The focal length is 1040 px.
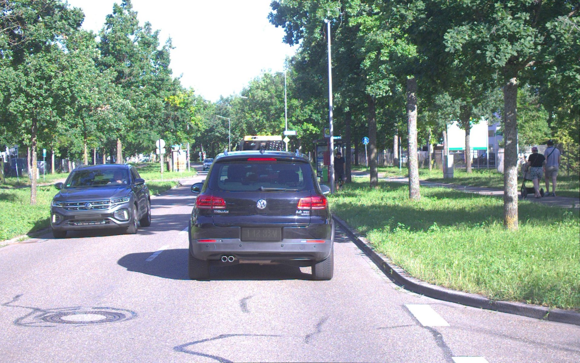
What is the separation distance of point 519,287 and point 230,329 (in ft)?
11.7

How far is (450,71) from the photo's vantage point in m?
20.7

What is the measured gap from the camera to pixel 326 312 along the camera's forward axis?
1072cm

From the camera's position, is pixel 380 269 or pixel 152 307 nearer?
pixel 152 307

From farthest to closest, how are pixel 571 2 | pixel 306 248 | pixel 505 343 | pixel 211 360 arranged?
pixel 571 2 → pixel 306 248 → pixel 505 343 → pixel 211 360

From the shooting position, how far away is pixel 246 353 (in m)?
8.41

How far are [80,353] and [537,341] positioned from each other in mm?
3842

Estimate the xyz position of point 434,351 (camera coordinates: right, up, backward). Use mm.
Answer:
(1201, -1408, -8461)

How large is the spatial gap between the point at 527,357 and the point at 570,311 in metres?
2.02

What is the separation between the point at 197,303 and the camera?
11.1 m

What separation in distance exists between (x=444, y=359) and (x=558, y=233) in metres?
9.91

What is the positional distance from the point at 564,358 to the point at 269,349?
237cm

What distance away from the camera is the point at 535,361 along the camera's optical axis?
809 cm

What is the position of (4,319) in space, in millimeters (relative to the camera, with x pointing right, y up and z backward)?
(-2810, -1398, -10278)

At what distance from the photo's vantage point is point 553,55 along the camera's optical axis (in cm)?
1630

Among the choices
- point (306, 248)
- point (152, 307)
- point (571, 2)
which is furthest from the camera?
point (571, 2)

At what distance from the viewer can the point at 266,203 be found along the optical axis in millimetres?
12043

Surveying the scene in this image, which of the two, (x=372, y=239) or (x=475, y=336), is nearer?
(x=475, y=336)

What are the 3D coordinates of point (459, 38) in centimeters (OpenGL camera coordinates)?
(260, 210, -1566)

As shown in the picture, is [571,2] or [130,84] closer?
[571,2]

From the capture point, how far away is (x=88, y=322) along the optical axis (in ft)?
32.6

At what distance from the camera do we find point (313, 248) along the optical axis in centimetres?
1212

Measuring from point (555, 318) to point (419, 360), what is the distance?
2.45 m
